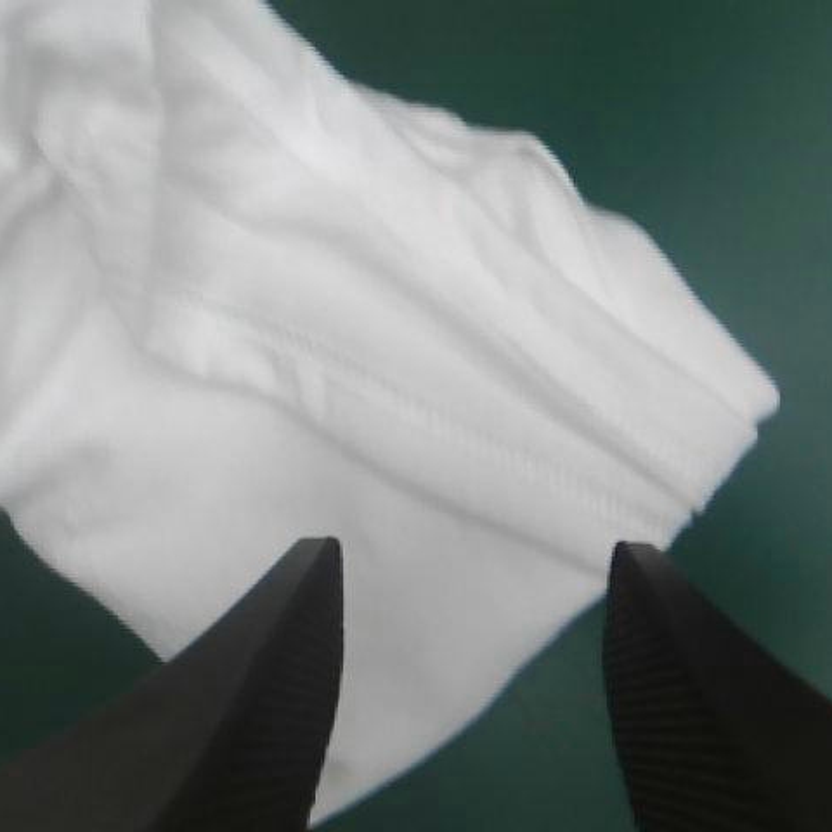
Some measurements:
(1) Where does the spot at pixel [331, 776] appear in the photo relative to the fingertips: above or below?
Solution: Below.
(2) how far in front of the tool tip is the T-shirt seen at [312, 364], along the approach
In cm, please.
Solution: Approx. 10.1 cm.
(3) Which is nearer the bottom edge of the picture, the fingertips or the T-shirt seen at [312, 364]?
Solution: The fingertips.
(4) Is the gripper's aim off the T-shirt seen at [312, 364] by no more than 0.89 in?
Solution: No.
